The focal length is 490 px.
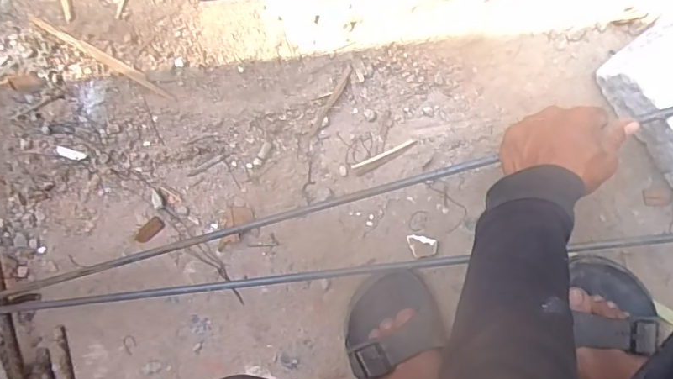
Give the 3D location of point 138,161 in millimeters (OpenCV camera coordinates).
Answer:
(-232, -33, 585)

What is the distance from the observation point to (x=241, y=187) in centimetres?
59.0

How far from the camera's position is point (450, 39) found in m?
0.534

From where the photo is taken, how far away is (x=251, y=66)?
551mm

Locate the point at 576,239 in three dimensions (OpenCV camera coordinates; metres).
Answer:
(0.269, 0.055, 0.543)

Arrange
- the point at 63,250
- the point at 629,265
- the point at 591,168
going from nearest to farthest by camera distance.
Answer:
1. the point at 591,168
2. the point at 629,265
3. the point at 63,250

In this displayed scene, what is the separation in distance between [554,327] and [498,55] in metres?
0.333

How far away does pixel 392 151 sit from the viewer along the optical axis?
22.24 inches

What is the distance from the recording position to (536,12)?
0.530 metres

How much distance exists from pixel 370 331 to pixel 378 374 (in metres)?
0.047

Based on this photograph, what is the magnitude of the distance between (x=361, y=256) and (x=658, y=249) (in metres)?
0.333

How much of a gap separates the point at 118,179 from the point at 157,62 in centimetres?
14.8

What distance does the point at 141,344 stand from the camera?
61.0 cm

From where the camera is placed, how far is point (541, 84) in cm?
54.7

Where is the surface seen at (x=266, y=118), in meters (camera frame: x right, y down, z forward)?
(-0.081, -0.082, 0.573)

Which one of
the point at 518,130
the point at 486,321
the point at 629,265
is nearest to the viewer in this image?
the point at 486,321

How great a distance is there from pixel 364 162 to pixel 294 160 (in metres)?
0.082

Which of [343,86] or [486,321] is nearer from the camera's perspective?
[486,321]

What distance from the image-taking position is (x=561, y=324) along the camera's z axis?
1.064ft

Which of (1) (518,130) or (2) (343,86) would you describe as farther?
(2) (343,86)

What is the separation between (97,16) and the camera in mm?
539

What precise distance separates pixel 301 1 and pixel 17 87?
0.329m

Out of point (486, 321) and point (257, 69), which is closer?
point (486, 321)
